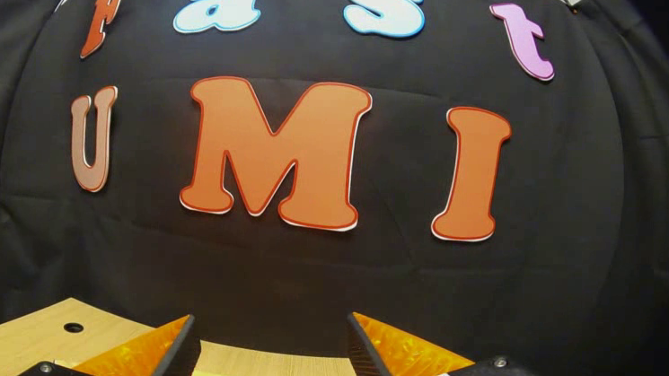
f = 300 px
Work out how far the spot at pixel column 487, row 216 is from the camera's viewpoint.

0.569 m

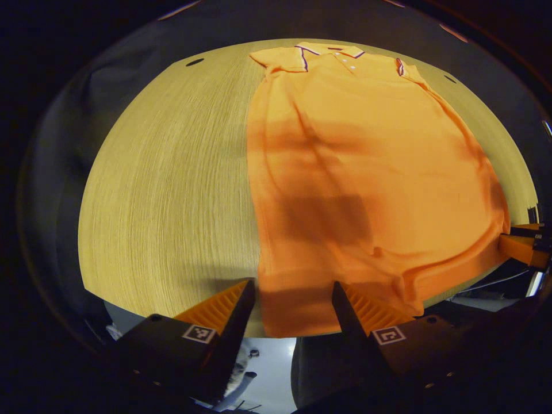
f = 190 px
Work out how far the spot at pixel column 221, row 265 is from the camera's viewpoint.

0.150 m

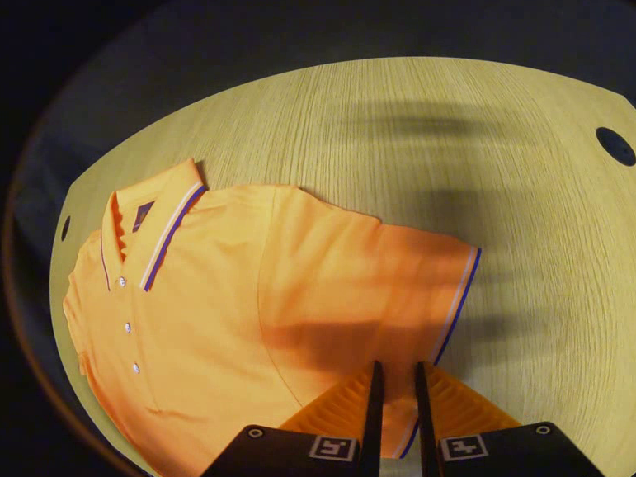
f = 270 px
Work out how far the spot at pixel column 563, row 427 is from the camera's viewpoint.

0.070 m

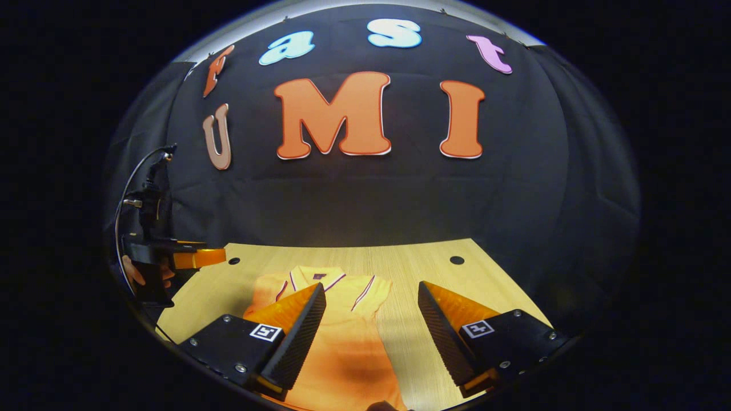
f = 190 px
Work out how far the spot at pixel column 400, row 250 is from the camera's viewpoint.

0.652 m

